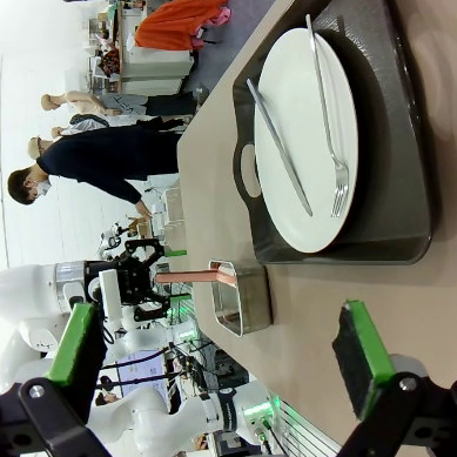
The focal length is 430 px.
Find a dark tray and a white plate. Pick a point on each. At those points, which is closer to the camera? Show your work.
Dark tray: at (387, 228), depth ≈ 37.6 cm
White plate: at (288, 86), depth ≈ 51.1 cm
Depths: 37.6 < 51.1
Answer: dark tray
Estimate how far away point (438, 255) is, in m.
0.32
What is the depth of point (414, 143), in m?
0.30
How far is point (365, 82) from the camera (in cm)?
38.1
